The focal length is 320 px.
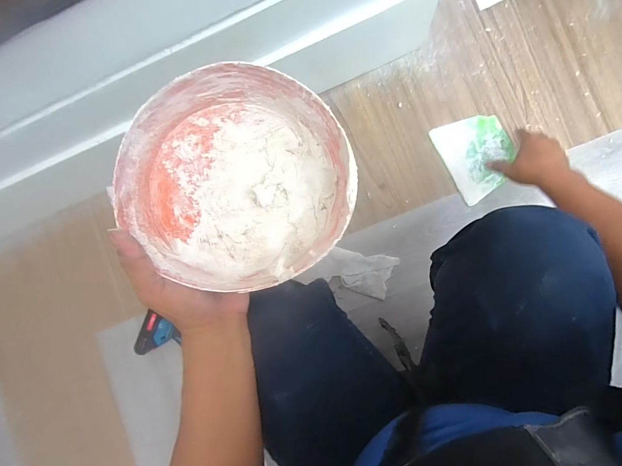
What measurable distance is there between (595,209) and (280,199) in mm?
376

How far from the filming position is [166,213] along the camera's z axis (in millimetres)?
334

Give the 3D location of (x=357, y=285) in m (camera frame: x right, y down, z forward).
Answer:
(0.096, 0.108, 0.663)

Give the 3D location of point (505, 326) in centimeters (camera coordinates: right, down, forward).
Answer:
(19.1, 9.2, 31.7)

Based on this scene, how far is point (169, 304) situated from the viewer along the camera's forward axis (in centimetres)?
28.3

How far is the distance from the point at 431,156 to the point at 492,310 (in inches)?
16.14

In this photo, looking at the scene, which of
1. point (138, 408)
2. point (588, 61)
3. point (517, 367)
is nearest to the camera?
point (517, 367)

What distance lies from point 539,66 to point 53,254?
1.14 metres

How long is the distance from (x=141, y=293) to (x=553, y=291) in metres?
0.36

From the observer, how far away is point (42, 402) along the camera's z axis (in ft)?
2.46

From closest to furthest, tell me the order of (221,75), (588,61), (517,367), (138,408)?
(221,75) < (517,367) < (588,61) < (138,408)

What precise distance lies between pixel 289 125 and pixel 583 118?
611 millimetres

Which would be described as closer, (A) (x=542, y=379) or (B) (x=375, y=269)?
(A) (x=542, y=379)

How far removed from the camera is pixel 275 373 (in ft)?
1.14

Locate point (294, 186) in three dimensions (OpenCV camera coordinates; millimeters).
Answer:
(-18, -49, 339)

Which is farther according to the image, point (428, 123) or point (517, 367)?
point (428, 123)

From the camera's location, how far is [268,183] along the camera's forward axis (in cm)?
32.9

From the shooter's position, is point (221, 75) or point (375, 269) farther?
point (375, 269)

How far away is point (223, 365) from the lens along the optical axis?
30.5 centimetres

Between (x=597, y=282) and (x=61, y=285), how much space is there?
103.9 centimetres

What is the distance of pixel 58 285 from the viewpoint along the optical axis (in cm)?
81.3

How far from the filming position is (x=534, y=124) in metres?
0.63

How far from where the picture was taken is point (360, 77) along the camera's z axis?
67.7cm
